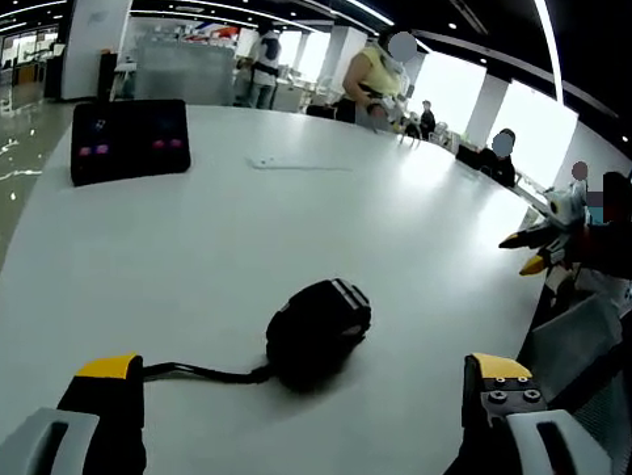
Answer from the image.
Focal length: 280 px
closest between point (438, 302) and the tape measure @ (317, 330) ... The tape measure @ (317, 330)
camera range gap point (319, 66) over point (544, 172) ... 187 centimetres
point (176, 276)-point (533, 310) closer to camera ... Point (176, 276)
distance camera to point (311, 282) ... 33 centimetres
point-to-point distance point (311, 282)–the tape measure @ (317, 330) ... 14 centimetres
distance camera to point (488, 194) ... 115 centimetres
